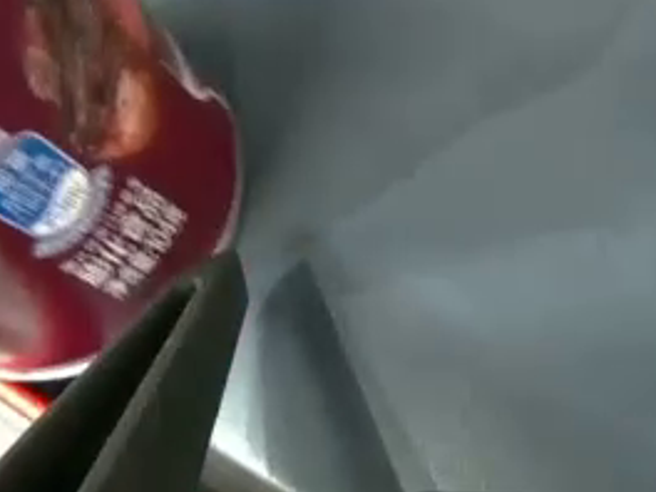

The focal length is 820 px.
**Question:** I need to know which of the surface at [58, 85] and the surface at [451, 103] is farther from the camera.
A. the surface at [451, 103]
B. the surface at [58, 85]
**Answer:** A

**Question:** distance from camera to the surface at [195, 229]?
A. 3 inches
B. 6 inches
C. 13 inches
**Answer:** B

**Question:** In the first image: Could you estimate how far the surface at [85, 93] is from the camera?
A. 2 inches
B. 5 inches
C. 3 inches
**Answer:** B

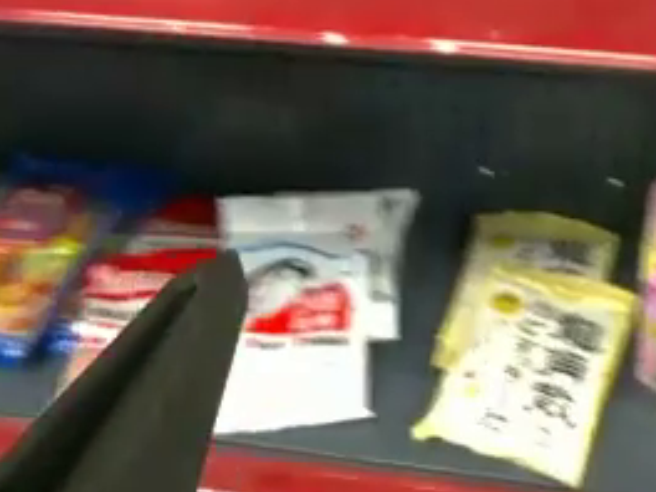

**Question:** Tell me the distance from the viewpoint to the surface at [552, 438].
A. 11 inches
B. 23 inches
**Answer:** B

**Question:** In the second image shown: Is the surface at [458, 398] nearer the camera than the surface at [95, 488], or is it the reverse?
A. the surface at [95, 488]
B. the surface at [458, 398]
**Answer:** A

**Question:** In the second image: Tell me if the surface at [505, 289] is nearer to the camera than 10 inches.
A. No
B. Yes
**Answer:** A

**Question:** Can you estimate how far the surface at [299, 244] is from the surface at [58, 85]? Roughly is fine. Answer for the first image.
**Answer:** 2 inches.

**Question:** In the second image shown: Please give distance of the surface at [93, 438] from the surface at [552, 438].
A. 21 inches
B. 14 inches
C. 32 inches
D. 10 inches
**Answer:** A

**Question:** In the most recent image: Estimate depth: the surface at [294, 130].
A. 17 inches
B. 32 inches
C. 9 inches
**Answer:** B

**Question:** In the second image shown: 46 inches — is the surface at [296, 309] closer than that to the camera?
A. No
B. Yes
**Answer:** B

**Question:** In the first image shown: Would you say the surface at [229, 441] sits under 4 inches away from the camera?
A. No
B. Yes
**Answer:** A

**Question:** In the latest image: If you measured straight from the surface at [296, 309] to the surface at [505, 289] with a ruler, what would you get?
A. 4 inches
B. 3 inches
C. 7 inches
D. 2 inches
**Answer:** C

